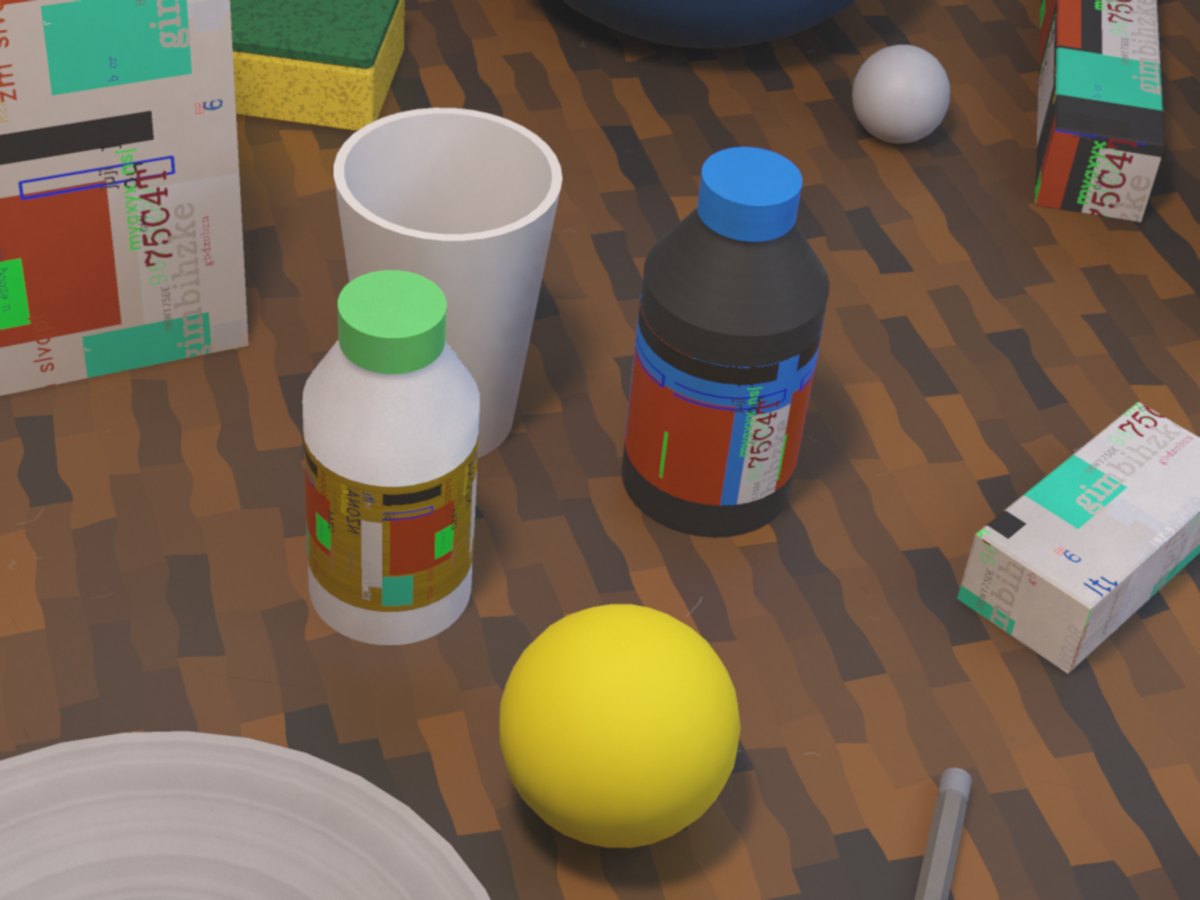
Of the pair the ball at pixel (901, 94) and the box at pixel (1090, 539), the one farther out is the ball.
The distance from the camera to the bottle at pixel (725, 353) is 618 millimeters.
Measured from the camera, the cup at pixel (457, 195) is 678 millimeters away.
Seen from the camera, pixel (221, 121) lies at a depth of 657 millimeters.
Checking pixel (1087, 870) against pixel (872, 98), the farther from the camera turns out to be pixel (872, 98).
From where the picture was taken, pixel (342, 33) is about 812 millimeters away.
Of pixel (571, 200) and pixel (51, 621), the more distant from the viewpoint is pixel (571, 200).
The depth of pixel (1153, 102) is 817 millimeters.
